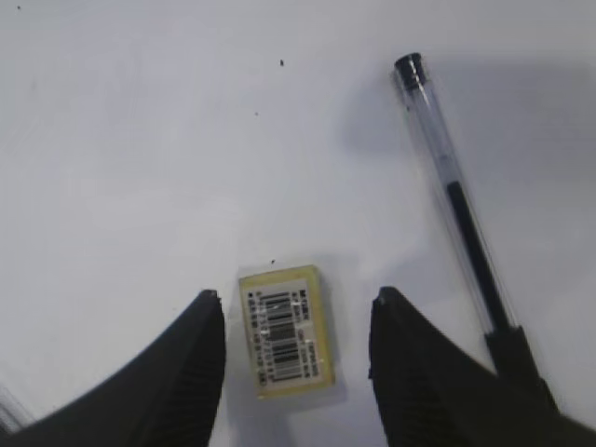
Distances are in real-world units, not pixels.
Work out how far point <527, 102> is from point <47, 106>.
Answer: Approximately 5.8 inches.
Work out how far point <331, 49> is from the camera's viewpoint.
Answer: 5.7 inches from the camera.
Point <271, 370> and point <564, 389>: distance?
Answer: Close to 3.4 inches.
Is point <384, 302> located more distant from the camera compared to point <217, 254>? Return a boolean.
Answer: false
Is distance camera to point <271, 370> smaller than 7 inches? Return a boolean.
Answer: true
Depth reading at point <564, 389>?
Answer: It's 5.2 inches away.
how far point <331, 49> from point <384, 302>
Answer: Just about 3.2 inches.
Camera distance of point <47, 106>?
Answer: I'd say 5.6 inches.
